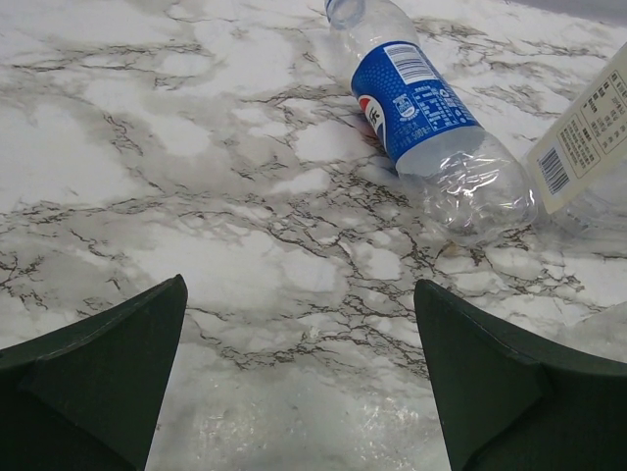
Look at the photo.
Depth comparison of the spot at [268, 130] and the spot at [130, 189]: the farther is the spot at [268, 130].
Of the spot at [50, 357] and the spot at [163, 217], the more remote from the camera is the spot at [163, 217].
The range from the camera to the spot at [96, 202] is 216mm.
